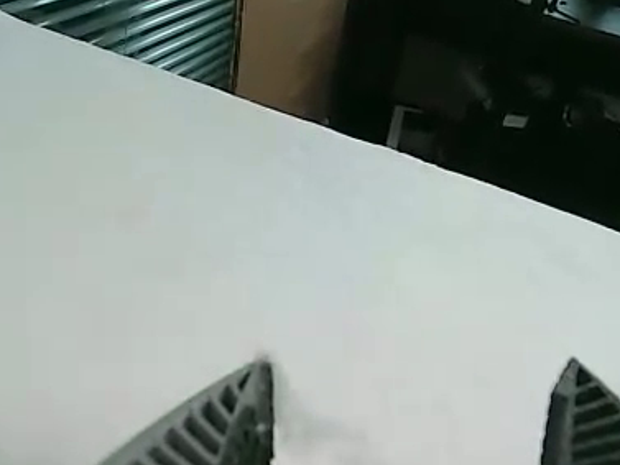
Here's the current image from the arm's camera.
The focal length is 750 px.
Between the surface at (x=610, y=280) and the surface at (x=2, y=262), the one more in the foreground is the surface at (x=2, y=262).
Of the surface at (x=508, y=464) and the surface at (x=323, y=293), the one sitting further away is the surface at (x=323, y=293).
The distance separating the surface at (x=323, y=293) and the surface at (x=508, y=464) is roughly 0.096 m.
Between the surface at (x=456, y=322) and the surface at (x=415, y=459), the one more in the foreground is the surface at (x=415, y=459).
Looking through the camera, the surface at (x=431, y=322) is about 0.303 m away.
As the crow flies, the surface at (x=431, y=322) to the surface at (x=2, y=262) is 0.173 m.
